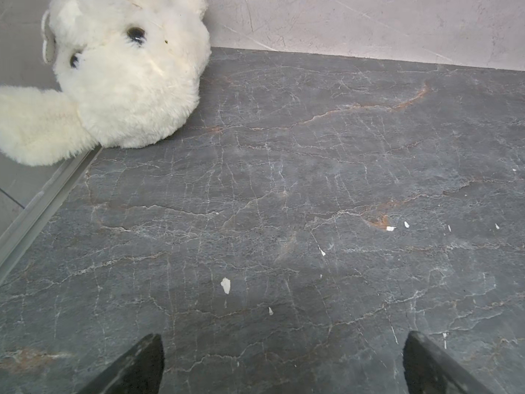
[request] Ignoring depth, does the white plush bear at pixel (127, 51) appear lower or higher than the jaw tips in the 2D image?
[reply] higher
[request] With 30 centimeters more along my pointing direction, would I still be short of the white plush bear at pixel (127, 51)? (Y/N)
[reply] N
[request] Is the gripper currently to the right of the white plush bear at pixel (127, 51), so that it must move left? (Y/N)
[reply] Y
